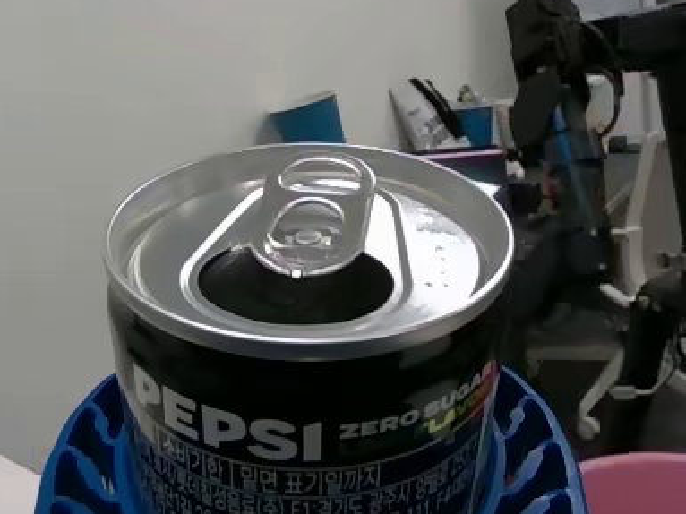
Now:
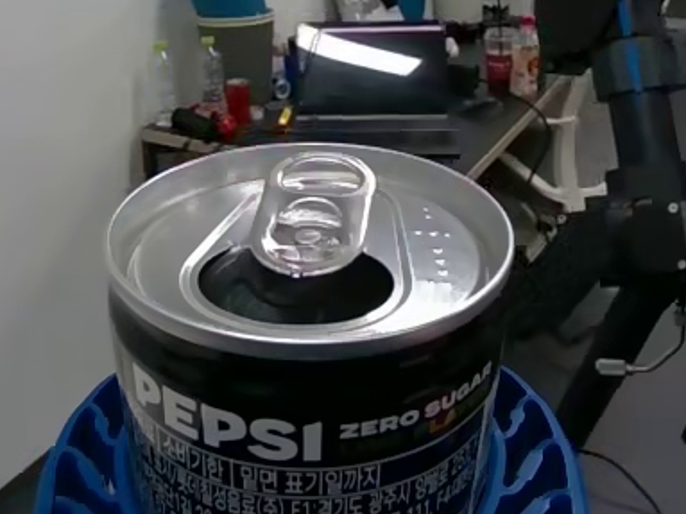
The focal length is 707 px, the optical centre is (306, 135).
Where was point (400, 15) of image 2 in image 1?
[468, 143]
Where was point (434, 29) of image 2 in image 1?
[495, 152]
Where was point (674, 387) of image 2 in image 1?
out of view
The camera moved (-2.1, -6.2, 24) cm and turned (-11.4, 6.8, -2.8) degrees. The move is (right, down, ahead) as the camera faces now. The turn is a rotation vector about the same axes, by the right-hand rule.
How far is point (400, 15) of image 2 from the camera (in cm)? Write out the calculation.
In image 1: (468, 143)
Lens distortion: small
Without the rotation = (468, 143) rotated by (11.4, -6.8, 2.8) degrees = (386, 8)
Disparity in x = 386 - 400 = -14 px
Pixels from centre = 386 - 306 = 80 px
Depth = (focal length · move right - pixels from centre · move ahead) / disparity = (707 · (-2.1) - 80 · 24) / (-14) = (-1484.7 - 1920) / (-14) = -3404.7 / (-14) = 243.2 cm
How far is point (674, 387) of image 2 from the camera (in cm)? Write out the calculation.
In image 1: out of view, so can't triangulate
Estimated depth ≈ 183.8 cm
